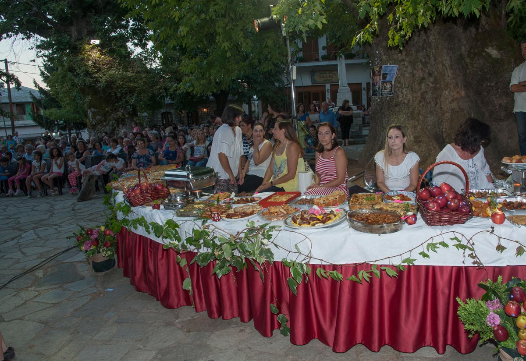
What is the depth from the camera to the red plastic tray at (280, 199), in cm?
357.5
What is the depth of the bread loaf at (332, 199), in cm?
343.0
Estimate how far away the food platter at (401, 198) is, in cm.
342.4
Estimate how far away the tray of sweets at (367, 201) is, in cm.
332.6
